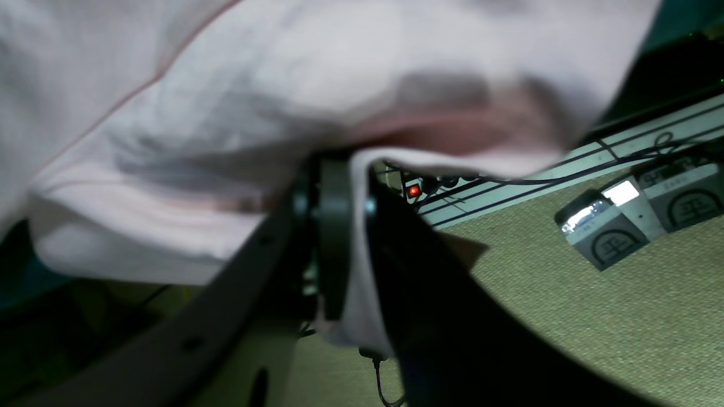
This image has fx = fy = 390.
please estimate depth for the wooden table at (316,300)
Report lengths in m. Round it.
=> not in this picture
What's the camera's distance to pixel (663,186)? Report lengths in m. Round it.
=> 0.65
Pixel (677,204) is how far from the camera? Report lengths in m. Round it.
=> 0.65
